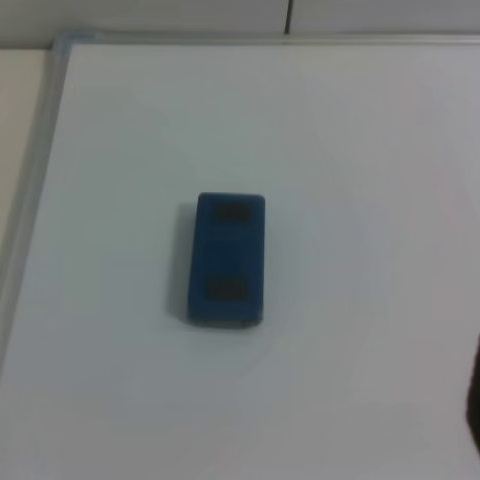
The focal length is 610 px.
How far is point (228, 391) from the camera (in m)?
0.430
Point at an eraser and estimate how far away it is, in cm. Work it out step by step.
Pixel: (227, 258)
Opposite edges: (224, 327), (230, 193)
Apparent span = √((230 - 224)² + (327 - 193)²) = 134 px
Physical span ≈ 10.9 cm
Depth = focal length · physical span / apparent span = 610 · 10.9 / 134 = 49.6 cm
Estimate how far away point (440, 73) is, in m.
0.592
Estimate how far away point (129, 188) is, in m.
0.527
